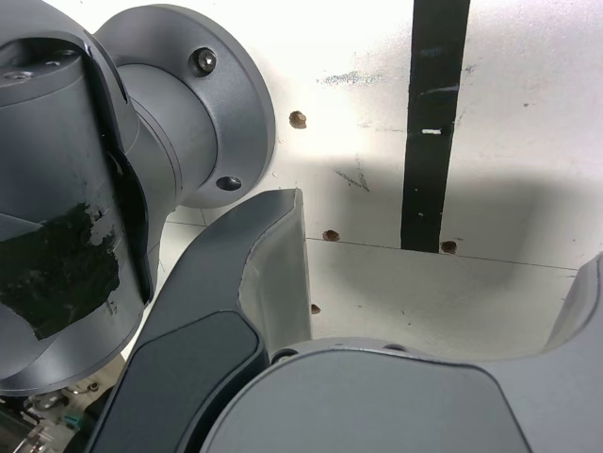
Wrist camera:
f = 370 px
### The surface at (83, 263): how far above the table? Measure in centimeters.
It's 10.9 cm up.

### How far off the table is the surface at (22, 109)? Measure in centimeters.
Its height is 10.7 cm.

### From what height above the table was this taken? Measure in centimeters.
The camera is at 16.8 cm.

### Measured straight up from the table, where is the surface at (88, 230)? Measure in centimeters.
It's 10.4 cm up.

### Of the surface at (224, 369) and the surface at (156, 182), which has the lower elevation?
The surface at (156, 182) is lower.

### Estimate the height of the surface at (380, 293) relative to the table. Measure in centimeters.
Its height is 0.0 cm.

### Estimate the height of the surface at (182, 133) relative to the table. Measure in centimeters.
It's 4.4 cm up.

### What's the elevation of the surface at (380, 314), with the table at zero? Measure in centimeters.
Its height is 0.0 cm.

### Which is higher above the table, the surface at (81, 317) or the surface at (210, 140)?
It's the surface at (81, 317).

